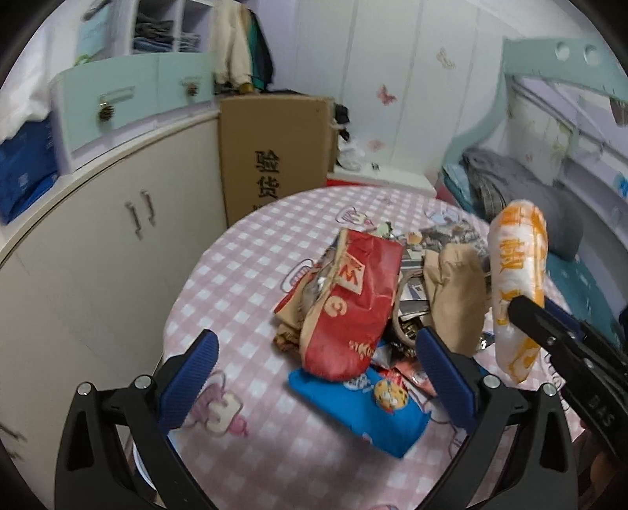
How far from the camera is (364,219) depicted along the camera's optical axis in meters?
0.348

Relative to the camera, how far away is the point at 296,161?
915mm

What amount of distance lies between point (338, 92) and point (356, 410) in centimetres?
162.7

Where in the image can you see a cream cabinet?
(97, 235)

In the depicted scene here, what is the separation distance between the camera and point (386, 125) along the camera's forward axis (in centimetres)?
135.6

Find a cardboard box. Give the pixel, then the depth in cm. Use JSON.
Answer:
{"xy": [274, 152], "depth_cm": 89.6}

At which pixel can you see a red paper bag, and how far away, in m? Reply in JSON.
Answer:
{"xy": [353, 297], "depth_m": 0.170}

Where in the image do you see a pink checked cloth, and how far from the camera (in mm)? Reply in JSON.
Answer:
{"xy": [244, 275], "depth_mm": 244}

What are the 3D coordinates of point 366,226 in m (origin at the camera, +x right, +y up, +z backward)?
(0.071, 0.050, -0.334)

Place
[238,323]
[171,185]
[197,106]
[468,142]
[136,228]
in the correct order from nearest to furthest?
1. [238,323]
2. [136,228]
3. [171,185]
4. [197,106]
5. [468,142]

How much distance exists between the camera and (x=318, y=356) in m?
0.141

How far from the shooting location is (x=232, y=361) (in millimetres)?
173

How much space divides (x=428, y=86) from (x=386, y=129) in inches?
17.51

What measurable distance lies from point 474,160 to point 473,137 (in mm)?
238

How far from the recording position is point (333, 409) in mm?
128

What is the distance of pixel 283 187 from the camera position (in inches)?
39.25

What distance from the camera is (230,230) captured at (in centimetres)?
30.0

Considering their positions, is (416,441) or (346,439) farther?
(346,439)

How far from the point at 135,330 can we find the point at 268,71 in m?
1.331

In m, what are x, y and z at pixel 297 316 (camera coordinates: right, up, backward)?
(-0.014, -0.041, -0.181)

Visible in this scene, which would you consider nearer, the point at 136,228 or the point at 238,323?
the point at 238,323

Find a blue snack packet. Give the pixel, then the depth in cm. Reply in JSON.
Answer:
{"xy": [361, 412], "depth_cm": 12.5}

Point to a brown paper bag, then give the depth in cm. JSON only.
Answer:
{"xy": [455, 289], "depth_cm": 17.2}
